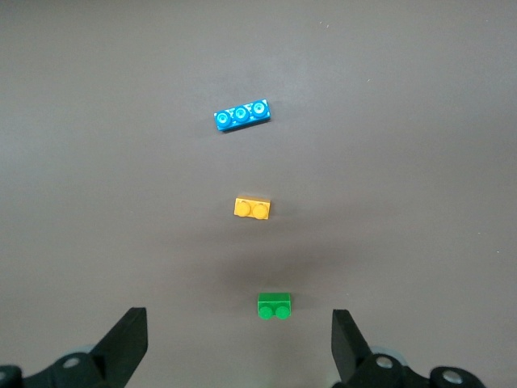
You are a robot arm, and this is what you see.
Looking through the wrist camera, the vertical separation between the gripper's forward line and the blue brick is 0.17 m up.
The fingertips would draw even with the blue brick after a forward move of 0.39 m.
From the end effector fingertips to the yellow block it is 0.40 m.
